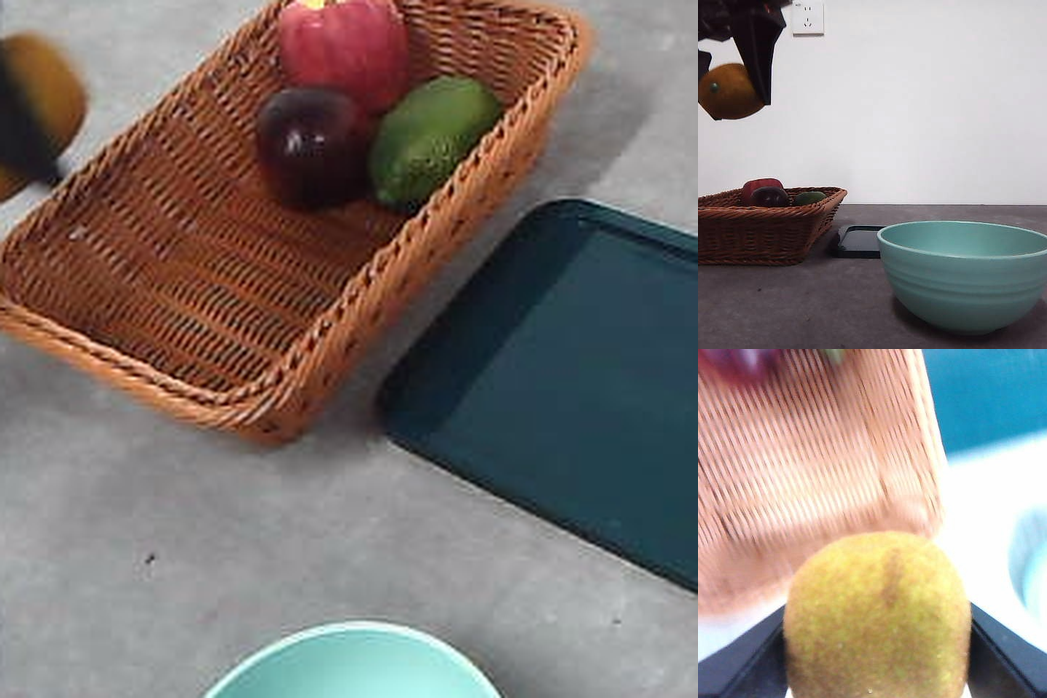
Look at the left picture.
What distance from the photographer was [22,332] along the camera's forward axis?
0.542m

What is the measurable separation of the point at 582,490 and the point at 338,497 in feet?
0.343

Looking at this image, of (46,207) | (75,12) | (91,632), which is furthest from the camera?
(75,12)

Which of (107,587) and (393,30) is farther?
(393,30)

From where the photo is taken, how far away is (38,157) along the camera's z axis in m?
0.465

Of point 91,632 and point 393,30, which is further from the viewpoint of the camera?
point 393,30

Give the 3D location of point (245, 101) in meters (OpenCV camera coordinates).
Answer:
(-0.056, -0.133, 0.647)

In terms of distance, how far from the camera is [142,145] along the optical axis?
2.023ft

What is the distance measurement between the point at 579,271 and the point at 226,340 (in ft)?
0.564

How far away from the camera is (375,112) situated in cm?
63.1

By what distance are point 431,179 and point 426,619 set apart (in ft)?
0.697

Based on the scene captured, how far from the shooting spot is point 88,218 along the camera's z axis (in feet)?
1.986

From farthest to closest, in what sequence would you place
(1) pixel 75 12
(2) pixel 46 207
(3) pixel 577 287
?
1. (1) pixel 75 12
2. (2) pixel 46 207
3. (3) pixel 577 287

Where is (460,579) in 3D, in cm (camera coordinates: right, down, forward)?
(4.4, 9.1, 47.3)

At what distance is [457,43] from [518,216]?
10.8 cm

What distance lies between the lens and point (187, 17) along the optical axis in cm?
80.1

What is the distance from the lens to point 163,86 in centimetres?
75.3

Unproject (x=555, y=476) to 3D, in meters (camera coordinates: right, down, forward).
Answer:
(0.085, 0.053, 0.488)

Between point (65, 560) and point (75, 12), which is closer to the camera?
point (65, 560)

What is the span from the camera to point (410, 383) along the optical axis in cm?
54.0

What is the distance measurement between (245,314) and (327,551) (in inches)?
5.52

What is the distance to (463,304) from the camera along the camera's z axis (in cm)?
56.4

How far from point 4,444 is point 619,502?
0.293m
